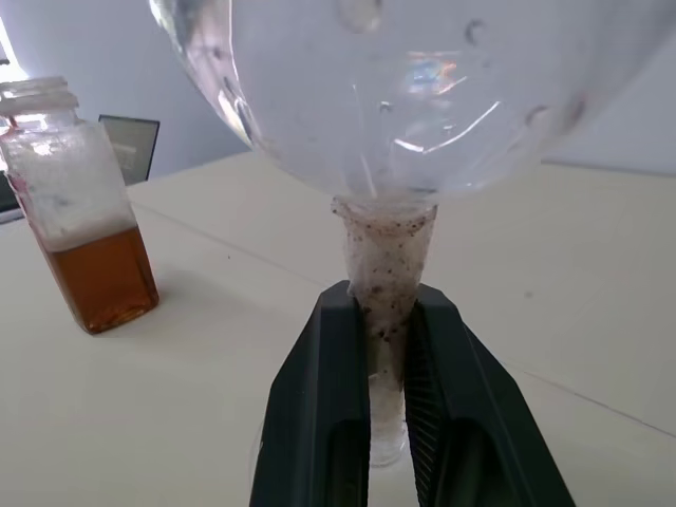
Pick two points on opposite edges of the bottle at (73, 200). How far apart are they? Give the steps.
True size ~ 16.5 cm
Endpoints: (28, 80), (120, 324)
Apparent size = sqrt((120 - 28)**2 + (324 - 80)**2) = 261 px
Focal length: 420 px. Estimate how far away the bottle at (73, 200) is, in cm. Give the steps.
Depth = focal length * true size / apparent size = 420 * 16.5 / 261 = 26.6 cm
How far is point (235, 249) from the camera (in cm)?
38.4
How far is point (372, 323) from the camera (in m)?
0.078
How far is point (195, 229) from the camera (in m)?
0.437
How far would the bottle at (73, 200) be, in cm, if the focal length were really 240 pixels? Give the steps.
Depth = focal length * true size / apparent size = 240 * 16.5 / 261 = 15.2 cm
